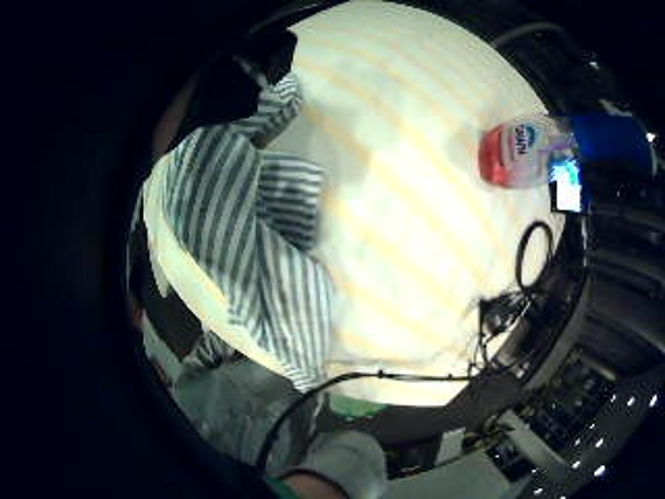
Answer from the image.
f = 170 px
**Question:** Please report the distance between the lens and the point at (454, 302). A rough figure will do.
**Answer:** 26 cm

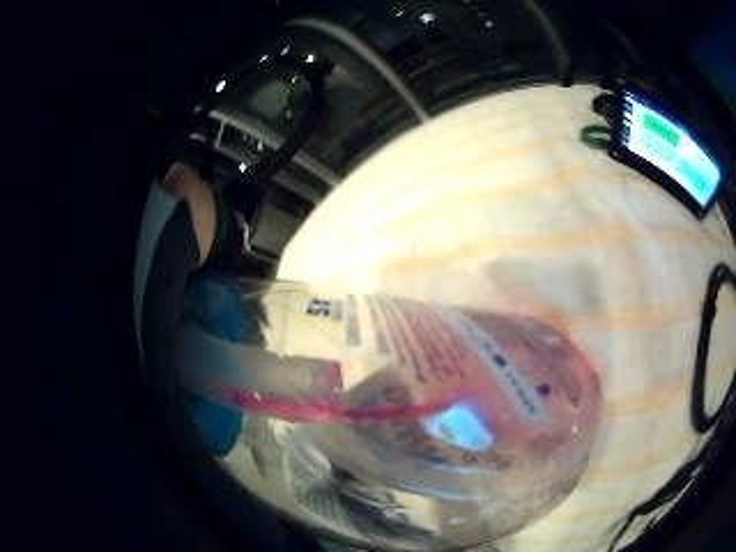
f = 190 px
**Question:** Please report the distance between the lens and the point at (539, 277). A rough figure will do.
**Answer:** 13 cm

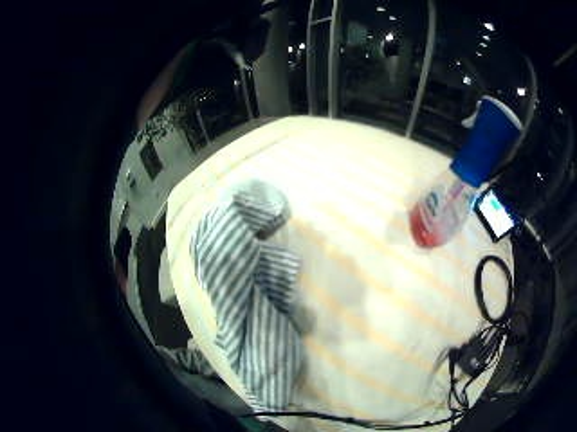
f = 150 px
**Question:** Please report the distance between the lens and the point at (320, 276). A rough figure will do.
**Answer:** 22 cm

